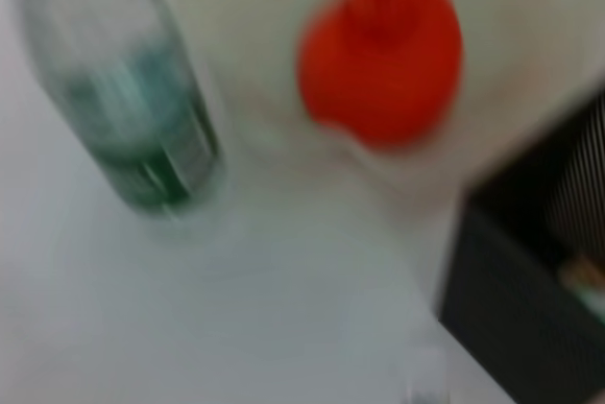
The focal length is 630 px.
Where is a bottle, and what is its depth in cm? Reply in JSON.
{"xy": [105, 45], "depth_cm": 22.6}
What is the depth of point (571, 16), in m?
0.370
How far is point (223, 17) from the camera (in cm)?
36.2
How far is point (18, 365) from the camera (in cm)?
32.9
